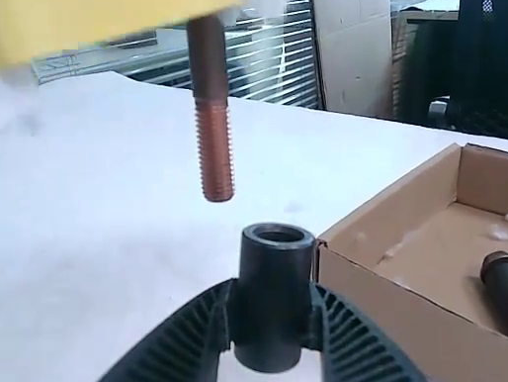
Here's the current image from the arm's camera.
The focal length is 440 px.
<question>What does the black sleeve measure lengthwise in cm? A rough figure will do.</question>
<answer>4 centimeters</answer>
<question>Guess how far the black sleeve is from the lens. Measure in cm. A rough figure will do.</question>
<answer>12 centimeters</answer>
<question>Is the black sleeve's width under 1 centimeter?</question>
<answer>nope</answer>
